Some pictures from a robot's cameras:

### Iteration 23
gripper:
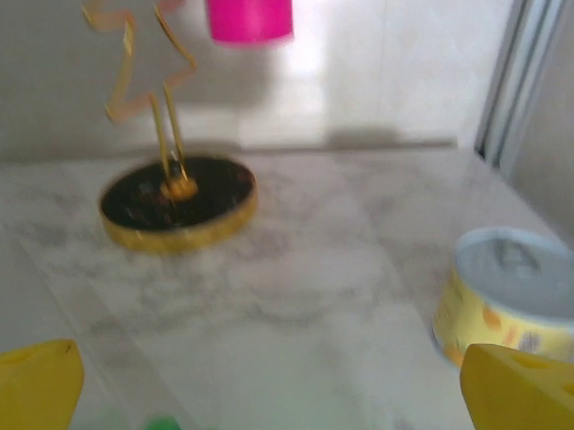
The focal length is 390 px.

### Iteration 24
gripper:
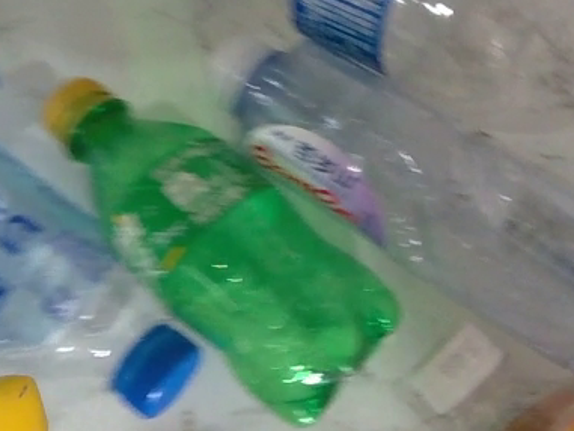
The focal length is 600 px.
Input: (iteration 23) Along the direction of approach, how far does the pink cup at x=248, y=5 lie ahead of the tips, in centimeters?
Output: roughly 31.3 cm
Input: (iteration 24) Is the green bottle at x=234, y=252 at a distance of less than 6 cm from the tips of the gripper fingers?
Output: no
